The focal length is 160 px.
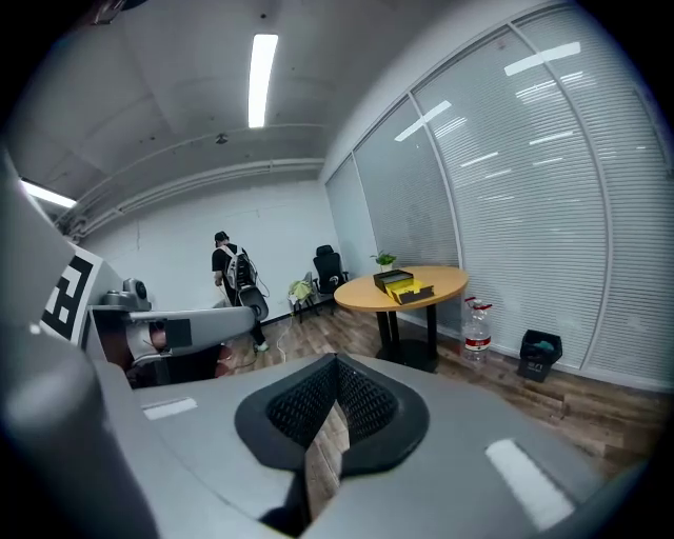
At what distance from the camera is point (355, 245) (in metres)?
2.581

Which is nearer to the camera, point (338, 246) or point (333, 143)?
point (333, 143)

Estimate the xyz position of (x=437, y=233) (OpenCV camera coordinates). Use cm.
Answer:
(90.2, -35.8, 127.8)

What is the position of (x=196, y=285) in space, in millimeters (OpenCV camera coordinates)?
(-2487, 229, 2272)

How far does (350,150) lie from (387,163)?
758 mm

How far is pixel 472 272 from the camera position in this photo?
1074 millimetres

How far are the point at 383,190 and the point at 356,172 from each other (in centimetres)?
59.9

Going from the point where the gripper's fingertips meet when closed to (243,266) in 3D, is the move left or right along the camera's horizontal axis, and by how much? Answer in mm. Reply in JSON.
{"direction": "left", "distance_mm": 1132}

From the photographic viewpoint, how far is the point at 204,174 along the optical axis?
1.793 metres

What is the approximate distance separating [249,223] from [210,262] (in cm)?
98.9

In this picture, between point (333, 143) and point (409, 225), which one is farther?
point (333, 143)

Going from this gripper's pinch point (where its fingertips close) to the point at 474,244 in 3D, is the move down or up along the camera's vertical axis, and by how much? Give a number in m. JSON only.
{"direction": "up", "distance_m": 0.272}

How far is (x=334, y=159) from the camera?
2.359m

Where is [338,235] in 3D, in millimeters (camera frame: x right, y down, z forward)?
(22, -719, 3001)

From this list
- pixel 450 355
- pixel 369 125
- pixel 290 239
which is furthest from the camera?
pixel 290 239

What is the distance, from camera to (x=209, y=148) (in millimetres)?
1938

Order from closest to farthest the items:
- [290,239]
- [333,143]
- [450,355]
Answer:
[450,355], [333,143], [290,239]

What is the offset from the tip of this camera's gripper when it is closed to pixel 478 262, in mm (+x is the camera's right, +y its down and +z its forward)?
(1115, -133, 904)

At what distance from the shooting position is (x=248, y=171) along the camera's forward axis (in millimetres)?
2159

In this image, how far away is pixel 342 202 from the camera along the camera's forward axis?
2540mm

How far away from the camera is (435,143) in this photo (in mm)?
989

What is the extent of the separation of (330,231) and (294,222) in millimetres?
730

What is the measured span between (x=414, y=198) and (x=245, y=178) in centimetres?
294.8

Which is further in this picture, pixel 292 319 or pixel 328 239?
pixel 328 239

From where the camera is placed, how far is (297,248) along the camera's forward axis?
9.734 feet

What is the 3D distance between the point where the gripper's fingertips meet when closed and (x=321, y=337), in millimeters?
2041

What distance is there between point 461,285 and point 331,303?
101.29 inches
